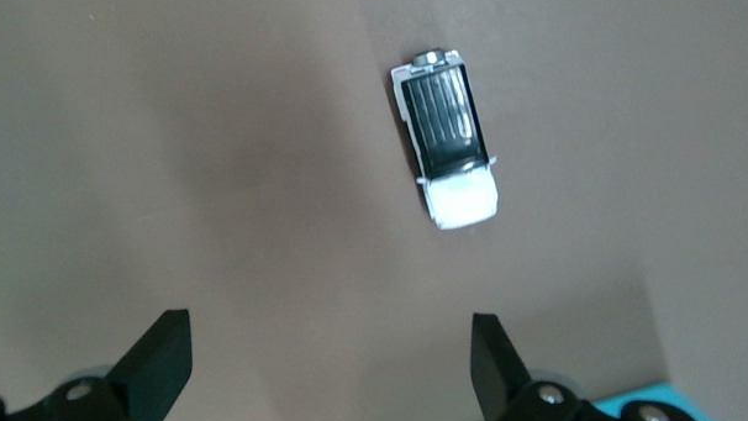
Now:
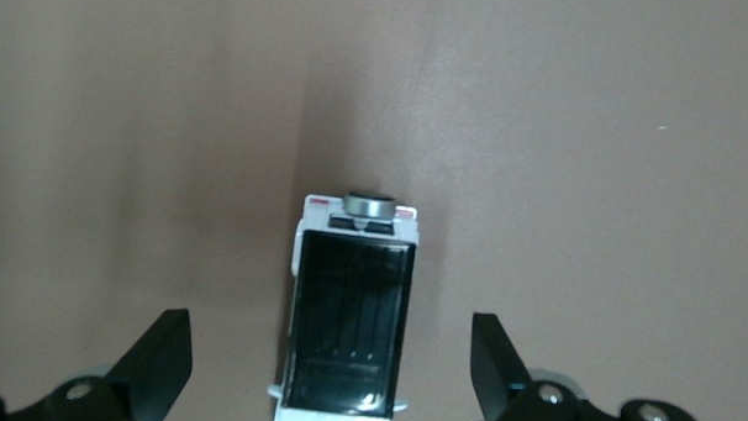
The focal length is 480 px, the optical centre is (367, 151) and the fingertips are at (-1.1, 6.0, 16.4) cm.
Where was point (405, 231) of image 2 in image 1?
[455, 61]
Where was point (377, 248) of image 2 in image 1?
[443, 75]
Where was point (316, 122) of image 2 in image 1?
[376, 28]
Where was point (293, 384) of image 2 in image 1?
[428, 168]
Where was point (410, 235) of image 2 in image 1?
[458, 61]
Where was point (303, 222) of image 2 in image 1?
[396, 83]
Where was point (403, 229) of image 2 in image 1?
[453, 61]
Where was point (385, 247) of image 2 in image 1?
[447, 72]
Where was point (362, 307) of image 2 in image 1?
[449, 110]
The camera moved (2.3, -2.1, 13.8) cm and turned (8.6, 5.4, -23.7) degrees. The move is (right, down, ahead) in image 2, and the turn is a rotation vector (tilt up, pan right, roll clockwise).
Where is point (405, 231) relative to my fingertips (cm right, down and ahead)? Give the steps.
Same point in image 1: (455, 61)
Lens distortion: small
Corrected for the turn = (455, 61) rotated by (-8.6, -5.4, 23.7) degrees = (423, 165)
Disparity in y = 165 − 231 = -66 px
Pixels from centre = 165 − 151 = 14 px
Depth = (focal length × move down − pixels from centre × move ahead) / disparity = (480 × (-2.1) − 14 × 13.8) / (-66) = (-1008 − 193.2) / (-66) = -1201.2 / (-66) = 18.2 cm
Right of the camera = (x − centre x) × depth / focal length = (405 − 367) × 18.2 / 480 = 1.4 cm
Down from the camera = (y − centre y) × depth / focal length = (231 − 151) × 18.2 / 480 = 3.0 cm
From the fingertips = (right, down, depth) − fingertips = (1.4, 3.0, 18.2) − (-1.1, 6.0, 16.4) = (2.5, -3.0, 1.8) cm
Is that point where the fingertips would close? no
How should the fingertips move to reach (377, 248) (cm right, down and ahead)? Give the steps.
Same point in image 1: (443, 75)
Lens distortion: small
Corrected for the turn = (443, 75) rotated by (-8.6, -5.4, 23.7) degrees = (407, 173)
Disparity in y = 173 − 248 = -75 px
Pixels from centre = 173 − 151 = 22 px
Depth = (focal length × move down − pixels from centre × move ahead) / disparity = (480 × (-2.1) − 22 × 13.8) / (-75) = (-1008 − 303.6) / (-75) = -1311.6 / (-75) = 17.5 cm
Right of the camera = (x − centre x) × depth / focal length = (377 − 367) × 17.5 / 480 = 0.4 cm
Down from the camera = (y − centre y) × depth / focal length = (248 − 151) × 17.5 / 480 = 3.5 cm
From the fingertips = (right, down, depth) − fingertips = (0.4, 3.5, 17.5) − (-1.1, 6.0, 16.4) = (1.5, -2.5, 1.1) cm
Is that point where the fingertips would close? no
